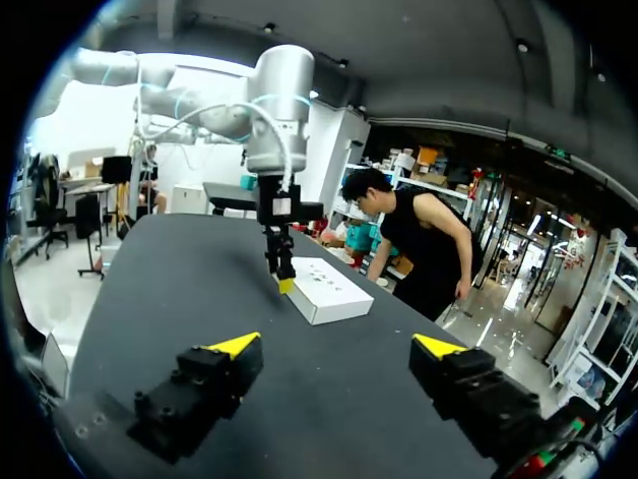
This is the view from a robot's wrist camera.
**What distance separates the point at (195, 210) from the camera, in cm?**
259.4 cm.

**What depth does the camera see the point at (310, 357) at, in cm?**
27.6 cm.

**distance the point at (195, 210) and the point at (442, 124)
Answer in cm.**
381.1 cm.

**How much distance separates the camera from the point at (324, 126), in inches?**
139.1 in.

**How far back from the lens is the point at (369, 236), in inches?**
113.7 in.

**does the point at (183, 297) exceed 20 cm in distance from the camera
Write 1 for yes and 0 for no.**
1

